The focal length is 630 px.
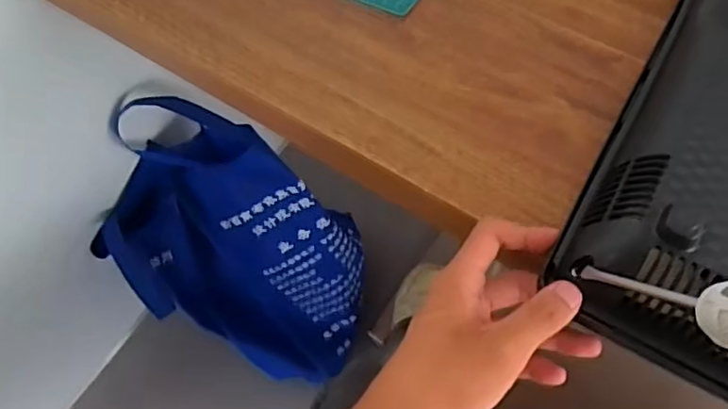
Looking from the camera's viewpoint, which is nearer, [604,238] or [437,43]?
[604,238]

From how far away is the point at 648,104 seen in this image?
15.51 inches

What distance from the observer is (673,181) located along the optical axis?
325 mm

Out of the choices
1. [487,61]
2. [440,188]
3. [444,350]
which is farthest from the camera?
[487,61]

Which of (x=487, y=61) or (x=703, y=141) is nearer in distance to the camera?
(x=703, y=141)

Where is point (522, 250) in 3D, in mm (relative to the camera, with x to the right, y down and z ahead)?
(89, 26, 352)

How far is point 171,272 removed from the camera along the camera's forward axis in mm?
902

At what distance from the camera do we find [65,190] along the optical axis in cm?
76.5

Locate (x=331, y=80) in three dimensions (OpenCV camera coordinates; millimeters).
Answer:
(-23, -87, 438)

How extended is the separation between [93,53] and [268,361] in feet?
1.722

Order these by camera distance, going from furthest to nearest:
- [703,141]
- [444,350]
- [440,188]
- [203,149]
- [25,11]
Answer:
[203,149]
[25,11]
[440,188]
[703,141]
[444,350]

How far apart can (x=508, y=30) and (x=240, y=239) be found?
570 millimetres

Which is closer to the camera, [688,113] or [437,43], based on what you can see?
[688,113]

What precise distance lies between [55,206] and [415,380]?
604mm

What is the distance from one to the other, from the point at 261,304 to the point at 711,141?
74.4 centimetres

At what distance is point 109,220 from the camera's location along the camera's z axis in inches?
31.96

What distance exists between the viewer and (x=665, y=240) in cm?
30.9

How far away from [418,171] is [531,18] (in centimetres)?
16.4

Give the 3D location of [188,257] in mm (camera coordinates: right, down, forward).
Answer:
(-256, 77, 910)

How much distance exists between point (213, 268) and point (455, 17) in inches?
23.57

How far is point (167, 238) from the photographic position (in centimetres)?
89.0

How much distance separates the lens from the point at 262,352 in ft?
3.261

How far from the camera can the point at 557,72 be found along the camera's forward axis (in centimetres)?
43.9
